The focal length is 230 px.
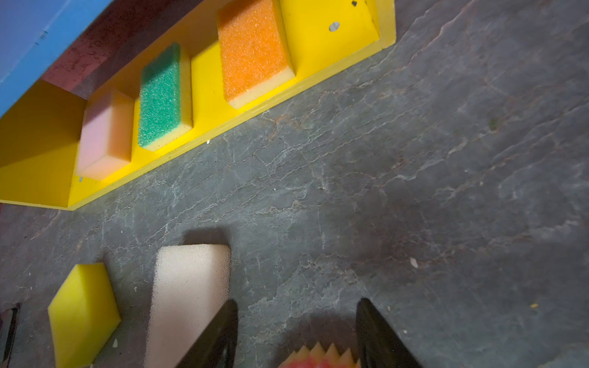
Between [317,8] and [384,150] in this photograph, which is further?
[317,8]

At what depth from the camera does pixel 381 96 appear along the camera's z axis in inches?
7.24

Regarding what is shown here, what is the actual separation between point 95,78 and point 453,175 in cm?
62.3

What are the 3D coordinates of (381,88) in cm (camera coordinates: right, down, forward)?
(7.1, -7.3, 18.5)

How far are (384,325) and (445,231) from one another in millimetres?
96

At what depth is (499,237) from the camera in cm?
13.3

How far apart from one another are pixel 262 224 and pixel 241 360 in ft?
0.341

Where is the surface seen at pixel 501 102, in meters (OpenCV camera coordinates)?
(0.134, -0.050, 0.148)

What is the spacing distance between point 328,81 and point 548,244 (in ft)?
0.595

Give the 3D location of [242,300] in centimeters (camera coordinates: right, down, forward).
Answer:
(-4.6, 9.5, 19.7)

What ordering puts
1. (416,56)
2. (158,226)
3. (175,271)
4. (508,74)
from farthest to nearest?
(158,226) → (175,271) → (416,56) → (508,74)

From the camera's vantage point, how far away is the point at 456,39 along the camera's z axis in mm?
168

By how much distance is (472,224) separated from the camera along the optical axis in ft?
0.460

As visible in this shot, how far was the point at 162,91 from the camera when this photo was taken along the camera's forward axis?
268 mm

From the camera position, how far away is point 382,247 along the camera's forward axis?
15.9 cm

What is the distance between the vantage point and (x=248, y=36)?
22.3 centimetres

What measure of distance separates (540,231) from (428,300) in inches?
2.76

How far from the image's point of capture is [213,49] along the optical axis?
10.92 inches

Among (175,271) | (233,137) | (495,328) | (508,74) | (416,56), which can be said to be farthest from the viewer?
(233,137)

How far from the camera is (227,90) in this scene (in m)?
0.219

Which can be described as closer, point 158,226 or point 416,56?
point 416,56

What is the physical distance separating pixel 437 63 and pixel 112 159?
1.195ft
